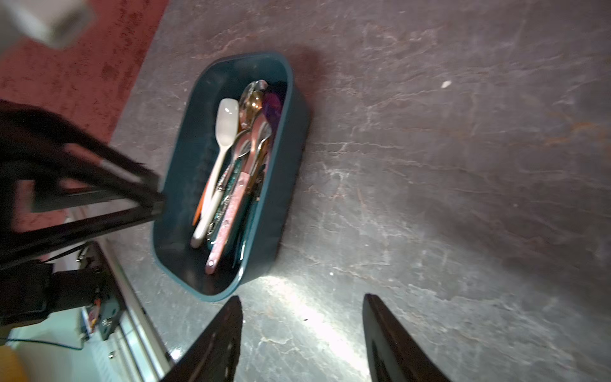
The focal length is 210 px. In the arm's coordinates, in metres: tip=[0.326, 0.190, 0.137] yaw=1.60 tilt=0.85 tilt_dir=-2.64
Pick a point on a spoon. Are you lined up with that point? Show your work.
Spoon: at (242, 141)
Spot straight below the gripper: (364, 279)
Error right in the picture ≈ -0.133 m
Error up in the picture ≈ 0.148 m
Picture right, in the arm's axes = (cos(yaw), sin(yaw)) = (cos(1.60), sin(1.60)) = (-0.029, 1.000)
Picture up, in the arm's axes = (-sin(yaw), cos(yaw)) = (-1.000, -0.029)
Move = error right × picture right + error up × picture up = -0.133 × (-0.029, 1.000) + 0.148 × (-1.000, -0.029) = (-0.144, -0.137) m
Target = tip + move = (0.326, 0.190) + (-0.144, -0.137) = (0.182, 0.053) m
Length of the move = √((-0.144)² + (-0.137)²) = 0.199 m
Lined up (within 0.02 m)? 0.199 ≥ 0.02, so no
